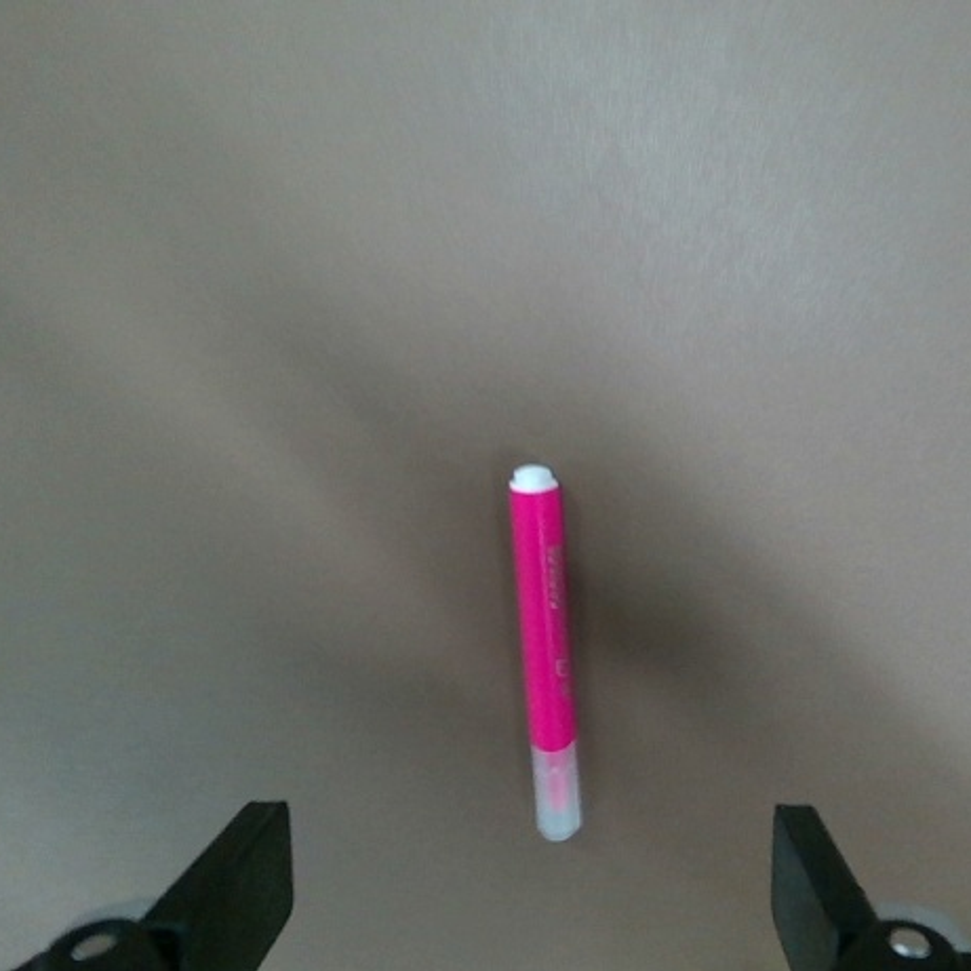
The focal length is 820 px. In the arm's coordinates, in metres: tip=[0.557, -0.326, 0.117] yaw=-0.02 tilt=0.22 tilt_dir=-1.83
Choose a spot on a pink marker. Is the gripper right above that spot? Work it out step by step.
Pink marker: pixel (533, 489)
Where the gripper would land: (570, 611)
Offset right in the image: about -0.010 m
Offset up in the image: about 0.043 m
Image right, in the arm's axes = (cos(yaw), sin(yaw)) = (cos(-0.02), sin(-0.02)) = (1.000, -0.020)
Image up, in the arm's axes = (-sin(yaw), cos(yaw)) = (0.020, 1.000)
Move = offset right * image right + offset up * image up = -0.010 * (1.000, -0.020) + 0.043 * (0.020, 1.000) = (-0.009, 0.043) m
Target = tip + move = (0.557, -0.326) + (-0.009, 0.043) = (0.548, -0.283) m
Distance to move = sqrt((-0.009)^2 + 0.043^2) = 0.044 m
Lined up (within 0.02 m)? 0.044 >= 0.02, so no
